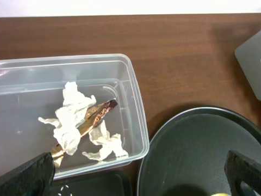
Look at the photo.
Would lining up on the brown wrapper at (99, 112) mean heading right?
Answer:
nope
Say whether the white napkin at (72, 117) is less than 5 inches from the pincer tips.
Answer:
nope
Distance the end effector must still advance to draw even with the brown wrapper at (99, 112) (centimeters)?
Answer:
23.0
